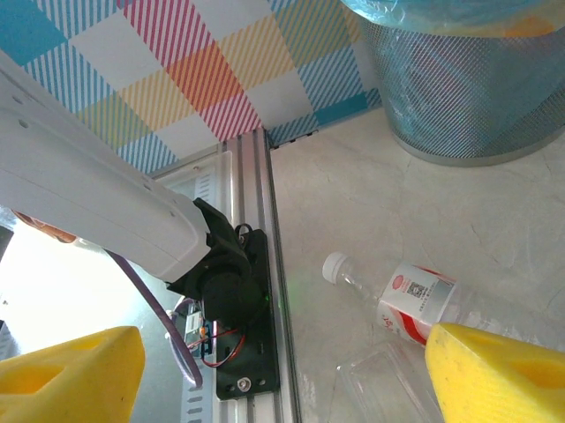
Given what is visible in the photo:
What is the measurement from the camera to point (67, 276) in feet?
1.92

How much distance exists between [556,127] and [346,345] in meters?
0.31

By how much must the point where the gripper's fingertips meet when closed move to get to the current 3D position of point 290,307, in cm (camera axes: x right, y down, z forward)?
(1.2, 7.3, 29.9)

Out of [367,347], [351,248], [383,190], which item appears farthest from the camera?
[383,190]

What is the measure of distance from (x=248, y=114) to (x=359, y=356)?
0.41m

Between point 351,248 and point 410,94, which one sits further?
point 351,248

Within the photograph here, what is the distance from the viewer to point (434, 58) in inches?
11.15

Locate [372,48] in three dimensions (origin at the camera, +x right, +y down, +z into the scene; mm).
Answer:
(94, -166, 347)

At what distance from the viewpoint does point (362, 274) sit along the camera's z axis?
1.082 feet

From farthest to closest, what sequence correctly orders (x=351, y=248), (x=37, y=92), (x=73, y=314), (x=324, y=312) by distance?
1. (x=73, y=314)
2. (x=351, y=248)
3. (x=324, y=312)
4. (x=37, y=92)

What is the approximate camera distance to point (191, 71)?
50.9cm

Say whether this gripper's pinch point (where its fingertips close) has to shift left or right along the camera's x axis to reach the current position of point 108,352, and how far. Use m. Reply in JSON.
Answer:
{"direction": "left", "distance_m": 0.039}

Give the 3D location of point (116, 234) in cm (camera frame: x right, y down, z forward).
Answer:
(-11.4, 1.6, 24.3)

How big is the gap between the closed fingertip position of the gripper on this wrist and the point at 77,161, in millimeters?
177

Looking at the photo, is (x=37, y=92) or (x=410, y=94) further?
(x=410, y=94)

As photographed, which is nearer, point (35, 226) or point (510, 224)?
point (510, 224)

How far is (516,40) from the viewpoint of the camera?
0.826ft

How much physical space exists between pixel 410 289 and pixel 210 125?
1.418ft

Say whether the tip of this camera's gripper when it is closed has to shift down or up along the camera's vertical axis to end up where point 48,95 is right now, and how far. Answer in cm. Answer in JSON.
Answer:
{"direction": "up", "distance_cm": 11.2}

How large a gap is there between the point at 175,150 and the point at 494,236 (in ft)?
1.67

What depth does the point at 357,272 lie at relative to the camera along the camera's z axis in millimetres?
333

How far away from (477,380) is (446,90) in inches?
11.66

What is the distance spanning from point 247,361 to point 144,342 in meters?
0.17

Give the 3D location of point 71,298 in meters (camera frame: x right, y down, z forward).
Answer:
(-0.333, 0.138, 0.552)

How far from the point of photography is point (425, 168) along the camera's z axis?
42.2 centimetres

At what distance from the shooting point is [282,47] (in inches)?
19.41

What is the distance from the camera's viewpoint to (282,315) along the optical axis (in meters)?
0.39
